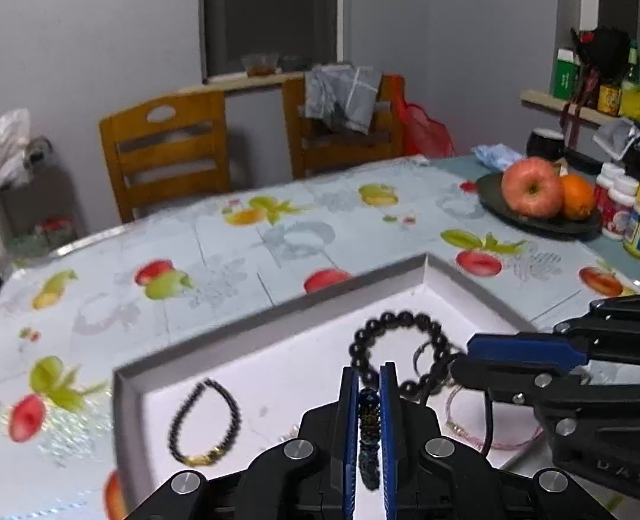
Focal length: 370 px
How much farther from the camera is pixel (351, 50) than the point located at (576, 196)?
Around 824 mm.

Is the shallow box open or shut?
Open

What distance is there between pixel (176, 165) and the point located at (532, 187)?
Around 1057 mm.

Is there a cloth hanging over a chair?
Yes, a grey cloth hangs over the back of one chair.

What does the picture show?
A robot gripper holds a dark beaded bracelet over a shallow box with other bracelets, on a table with a fruit-patterned cloth, a plate of fruit and wooden chairs behind.

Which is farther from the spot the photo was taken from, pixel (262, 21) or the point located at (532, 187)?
Pixel (262, 21).

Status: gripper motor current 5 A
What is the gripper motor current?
5 A

